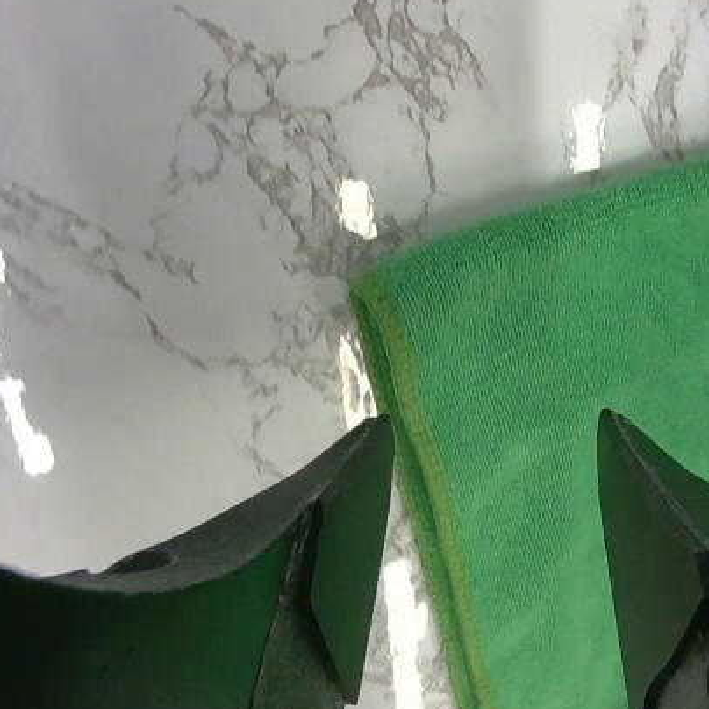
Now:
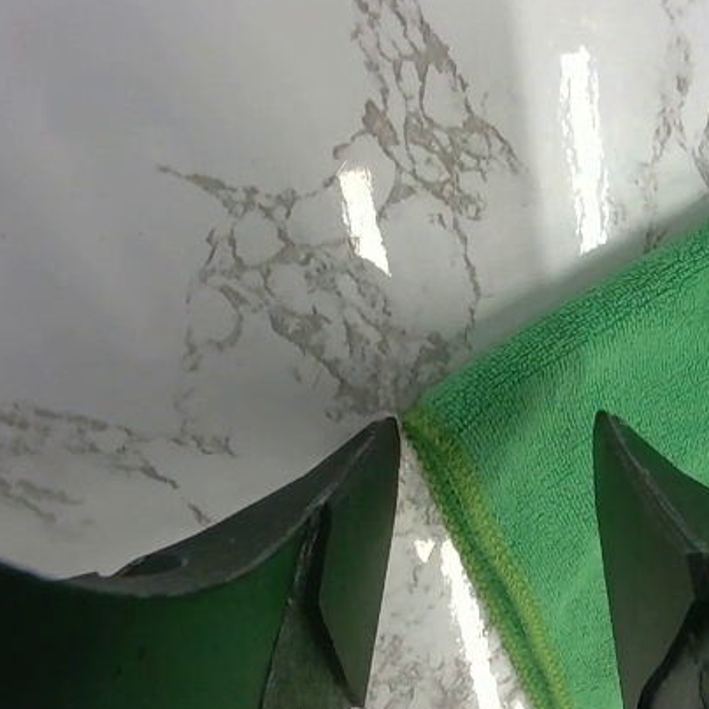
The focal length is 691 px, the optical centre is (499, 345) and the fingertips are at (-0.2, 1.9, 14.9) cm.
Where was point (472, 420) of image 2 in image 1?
[411, 294]
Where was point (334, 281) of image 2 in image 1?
[307, 144]
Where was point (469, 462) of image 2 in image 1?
[402, 326]
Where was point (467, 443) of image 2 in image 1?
[403, 307]
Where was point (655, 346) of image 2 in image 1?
[586, 270]
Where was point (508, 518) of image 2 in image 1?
[432, 400]
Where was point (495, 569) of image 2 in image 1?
[415, 447]
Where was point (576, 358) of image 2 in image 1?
[511, 258]
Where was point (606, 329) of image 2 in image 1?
[541, 237]
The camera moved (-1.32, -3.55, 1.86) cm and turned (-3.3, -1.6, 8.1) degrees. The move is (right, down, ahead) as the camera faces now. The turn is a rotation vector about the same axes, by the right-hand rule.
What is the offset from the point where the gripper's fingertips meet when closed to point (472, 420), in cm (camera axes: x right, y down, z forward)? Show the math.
In image 1: (411, 294)
Lens distortion: small
With the camera's turn undone = (411, 294) rotated by (3.3, 1.6, -8.1) degrees = (421, 266)
Parallax in y = 266 − 420 = -154 px
Pixels from centre = 266 − 345 = -79 px
Depth = (focal length × move down − pixels from centre × move ahead) ÷ parallax = (691 × (-3.55) − (-79) × 1.86) ÷ (-154) = (-2453.05 − (-146.94)) ÷ (-154) = -2306.11 ÷ (-154) = 15.0 cm
Right of the camera = (x − centre x) × depth ÷ focal length = (472 − 499) × 15.0 ÷ 691 = -0.6 cm
Down from the camera = (y − centre y) × depth ÷ focal length = (420 − 345) × 15.0 ÷ 691 = 1.6 cm
Offset = (right, down, depth) − fingertips = (-0.6, 1.6, 15.0) − (-0.2, 1.9, 14.9) = (-0.4, -0.3, 0.1) cm
Between the fingers? yes
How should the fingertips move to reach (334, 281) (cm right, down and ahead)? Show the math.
In image 1: (307, 144)
Lens distortion: small
With the camera's turn undone = (307, 144) rotated by (3.3, 1.6, -8.1) degrees = (295, 130)
Parallax in y = 130 − 281 = -151 px
Pixels from centre = 130 − 345 = -215 px
Depth = (focal length × move down − pixels from centre × move ahead) ÷ parallax = (691 × (-3.55) − (-215) × 1.86) ÷ (-151) = (-2453.05 − (-399.9)) ÷ (-151) = -2053.15 ÷ (-151) = 13.6 cm
Right of the camera = (x − centre x) × depth ÷ focal length = (334 − 499) × 13.6 ÷ 691 = -3.2 cm
Down from the camera = (y − centre y) × depth ÷ focal length = (281 − 345) × 13.6 ÷ 691 = -1.3 cm
Offset = (right, down, depth) − fingertips = (-3.2, -1.3, 13.6) − (-0.2, 1.9, 14.9) = (-3.0, -3.2, -1.3) cm
Between the fingers? no
